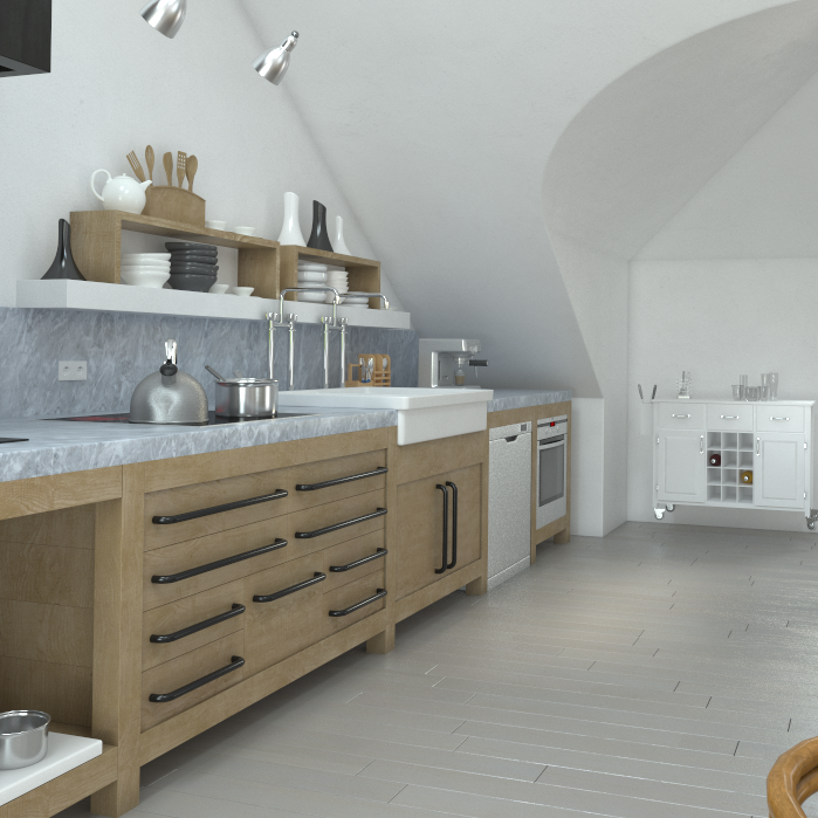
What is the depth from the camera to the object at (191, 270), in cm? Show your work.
Edge pixels: (170, 268), (218, 270)
Actual span across the view ~ 19.6 cm
Span in pixels = sqrt((218 - 170)**2 + (270 - 268)**2) = 48 px
Focal length ~ 1040 px
Depth = focal length * actual span / span in pixels = 1040 * 19.6 / 48 = 424.7 cm
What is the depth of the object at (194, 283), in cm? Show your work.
Edge pixels: (168, 280), (214, 283)
Actual span across the view ~ 19.0 cm
Span in pixels = sqrt((214 - 168)**2 + (283 - 280)**2) = 46 px
Depth = focal length * actual span / span in pixels = 1040 * 19.0 / 46 = 429.6 cm
